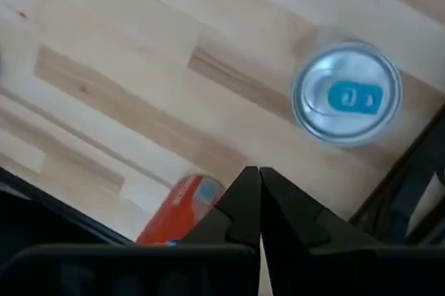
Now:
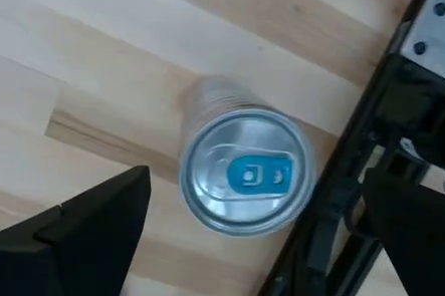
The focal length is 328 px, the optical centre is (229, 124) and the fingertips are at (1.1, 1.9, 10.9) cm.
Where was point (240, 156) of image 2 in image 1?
[340, 81]
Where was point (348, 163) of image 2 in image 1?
out of view
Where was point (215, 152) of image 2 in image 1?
[321, 77]
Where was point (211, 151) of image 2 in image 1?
[318, 76]
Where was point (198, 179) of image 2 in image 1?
[306, 97]
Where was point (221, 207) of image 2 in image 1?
[322, 120]
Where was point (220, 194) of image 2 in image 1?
[322, 109]
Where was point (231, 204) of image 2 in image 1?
[330, 118]
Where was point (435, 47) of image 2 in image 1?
out of view
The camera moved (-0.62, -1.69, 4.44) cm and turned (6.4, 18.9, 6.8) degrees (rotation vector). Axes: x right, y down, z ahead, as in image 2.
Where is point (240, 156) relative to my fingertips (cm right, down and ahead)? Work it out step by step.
In image 1: (340, 81)
Lens distortion: small
With the camera's turn undone = (340, 81) rotated by (-6.4, -18.9, -6.8) degrees = (224, 114)
Shift in y = 114 - 156 = -42 px
Pixels from centre = 114 - 124 = -10 px
Depth = (focal length * move down - pixels from centre * move ahead) / shift = (328 * (-1.69) - (-10) * 4.44) / (-42) = (-554.32 - (-44.4)) / (-42) = -509.92 / (-42) = 12.1 cm
Right of the camera = (x - centre x) * depth / focal length = (240 - 229) * 12.1 / 328 = 0.4 cm
Down from the camera = (y - centre y) * depth / focal length = (156 - 124) * 12.1 / 328 = 1.2 cm
From the fingertips = (right, down, depth) - fingertips = (0.4, 1.2, 12.1) - (1.1, 1.9, 10.9) = (-0.7, -0.7, 1.2) cm
Would closing now pinch that exact spot? maybe
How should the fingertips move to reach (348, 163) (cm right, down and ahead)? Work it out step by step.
In image 1: out of view, so can't triangulate
Estimated depth ~ 23.9 cm
Right of the camera = (x - centre x) * depth / focal length = (348 - 229) * 23.9 / 328 = 8.7 cm
Down from the camera = (y - centre y) * depth / focal length = (163 - 124) * 23.9 / 328 = 2.8 cm
From the fingertips = (right, down, depth) - fingertips = (8.7, 2.8, 23.9) - (1.1, 1.9, 10.9) = (7.6, 0.9, 13.0) cm
Would closing now pinch that exact spot? no
